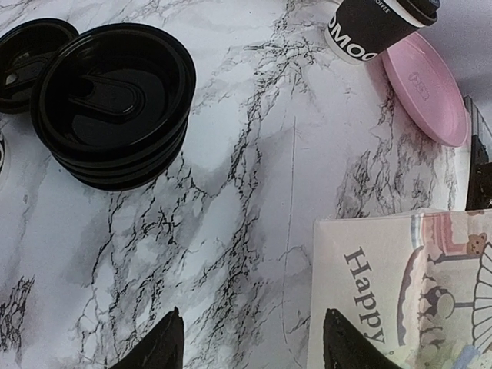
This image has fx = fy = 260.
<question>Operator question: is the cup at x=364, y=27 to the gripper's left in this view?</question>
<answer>no</answer>
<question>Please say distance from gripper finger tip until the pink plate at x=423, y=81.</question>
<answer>Looks like 15.8 in.</answer>
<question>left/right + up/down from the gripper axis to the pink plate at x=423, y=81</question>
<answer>The gripper should go 10.2 in to the right and 4.2 in up.</answer>
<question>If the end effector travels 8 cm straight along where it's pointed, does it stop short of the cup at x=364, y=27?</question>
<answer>yes</answer>
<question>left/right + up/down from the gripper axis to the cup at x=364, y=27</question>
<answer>In the end effector's frame, pointing the fingers straight at the cup at x=364, y=27 calls for a shift of 4.3 in to the right and 5.8 in up.</answer>
